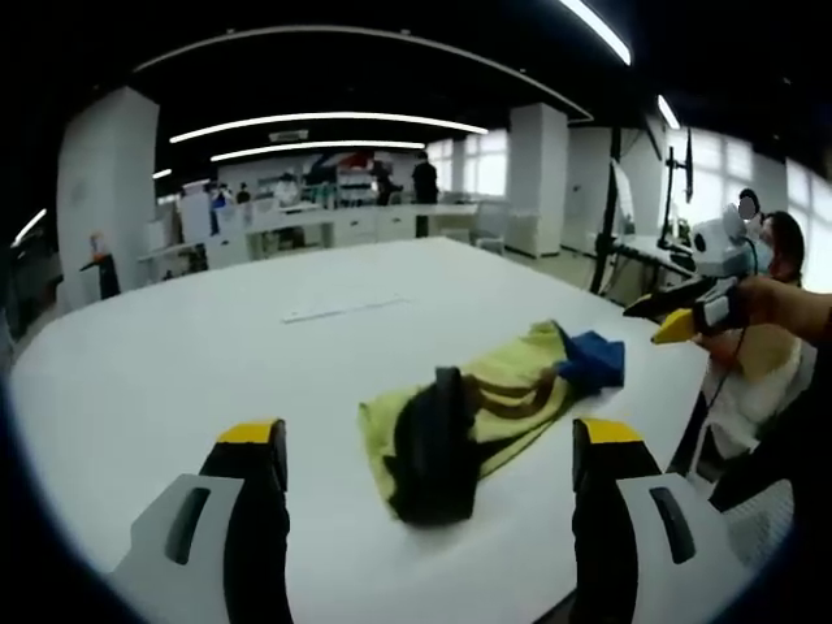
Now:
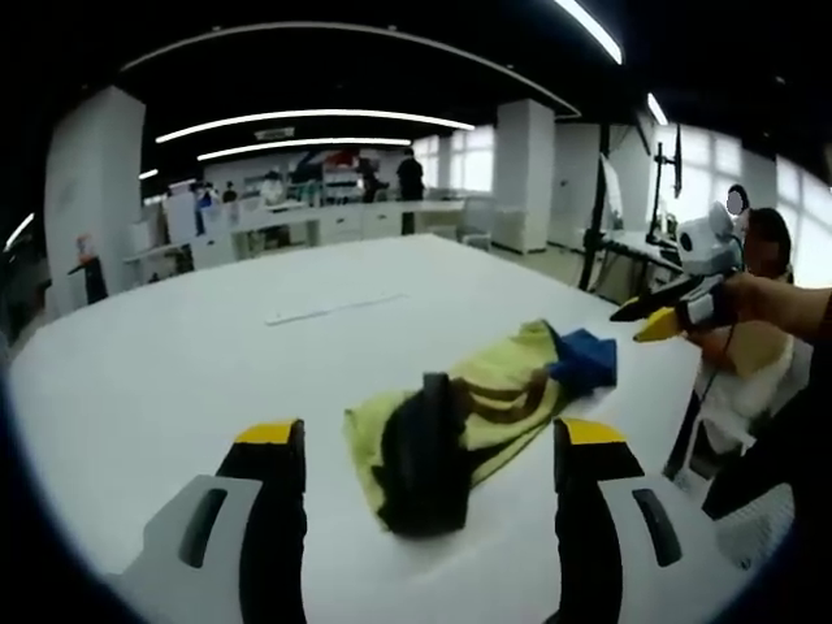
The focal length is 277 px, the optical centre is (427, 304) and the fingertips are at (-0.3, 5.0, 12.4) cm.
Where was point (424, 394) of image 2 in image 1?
[436, 388]
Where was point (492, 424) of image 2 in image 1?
[500, 419]
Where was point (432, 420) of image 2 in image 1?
[443, 414]
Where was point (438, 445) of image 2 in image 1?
[449, 438]
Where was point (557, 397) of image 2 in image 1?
[564, 395]
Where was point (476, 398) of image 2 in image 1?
[486, 394]
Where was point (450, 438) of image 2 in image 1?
[460, 431]
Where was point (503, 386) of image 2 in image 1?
[513, 384]
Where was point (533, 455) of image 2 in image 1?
[540, 450]
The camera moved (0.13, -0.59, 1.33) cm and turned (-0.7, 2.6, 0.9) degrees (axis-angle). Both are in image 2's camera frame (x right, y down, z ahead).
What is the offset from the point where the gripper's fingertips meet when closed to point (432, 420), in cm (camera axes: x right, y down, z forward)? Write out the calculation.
Same point in image 1: (443, 414)
Lens distortion: too large to triangulate
Depth ≈ 19.4 cm
Right of the camera ≈ 0.3 cm
Down from the camera ≈ 8.7 cm
From the fingertips = (right, down, depth) − fingertips = (0.3, 8.7, 19.4) − (-0.3, 5.0, 12.4) = (0.6, 3.7, 7.0) cm
Would closing now pinch that exact spot? no
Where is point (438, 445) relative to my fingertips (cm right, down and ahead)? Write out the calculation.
Same point in image 1: (449, 438)
Lens distortion: too large to triangulate
Depth ≈ 18.8 cm
Right of the camera ≈ 0.8 cm
Down from the camera ≈ 10.5 cm
From the fingertips = (right, down, depth) − fingertips = (0.8, 10.5, 18.8) − (-0.3, 5.0, 12.4) = (1.1, 5.5, 6.4) cm
Would closing now pinch that exact spot? no
